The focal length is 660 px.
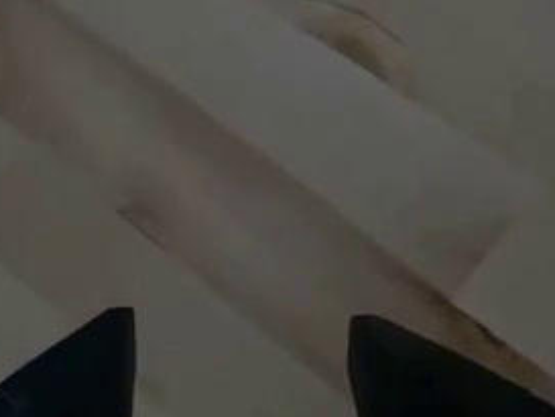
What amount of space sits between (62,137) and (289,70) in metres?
0.09

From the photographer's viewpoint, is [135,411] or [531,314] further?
[135,411]

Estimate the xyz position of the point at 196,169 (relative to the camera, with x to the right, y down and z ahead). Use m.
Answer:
(-0.030, -0.014, 0.241)

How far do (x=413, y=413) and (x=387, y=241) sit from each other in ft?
0.47

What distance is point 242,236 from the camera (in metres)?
0.24

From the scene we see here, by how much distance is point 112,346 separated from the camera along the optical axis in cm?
8.6

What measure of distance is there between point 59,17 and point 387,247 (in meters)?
0.15

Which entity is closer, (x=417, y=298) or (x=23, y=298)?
(x=417, y=298)

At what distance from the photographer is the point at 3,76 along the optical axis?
10.23 inches

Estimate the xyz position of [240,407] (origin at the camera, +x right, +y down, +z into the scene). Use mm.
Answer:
(-13, 70, 232)

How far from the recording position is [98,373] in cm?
7.8

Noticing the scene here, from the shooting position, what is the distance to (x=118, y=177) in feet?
0.81

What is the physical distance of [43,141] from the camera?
0.833ft

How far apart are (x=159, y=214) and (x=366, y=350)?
0.15 metres

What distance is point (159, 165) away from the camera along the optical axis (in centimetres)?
24.4

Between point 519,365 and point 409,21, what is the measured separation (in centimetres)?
11.6

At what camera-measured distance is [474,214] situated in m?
0.22

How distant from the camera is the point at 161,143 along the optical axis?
0.24 metres

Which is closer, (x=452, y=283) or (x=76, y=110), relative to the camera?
(x=452, y=283)

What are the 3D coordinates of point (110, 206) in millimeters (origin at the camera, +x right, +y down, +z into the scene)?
(-64, -1, 247)

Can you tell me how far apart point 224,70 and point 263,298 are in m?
0.08
